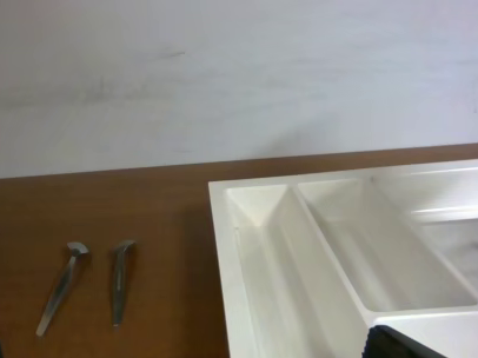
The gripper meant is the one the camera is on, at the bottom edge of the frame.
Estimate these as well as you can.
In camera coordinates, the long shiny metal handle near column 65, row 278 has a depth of 393 millimetres.
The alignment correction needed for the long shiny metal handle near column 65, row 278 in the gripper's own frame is 125 millimetres to the left and 161 millimetres down.
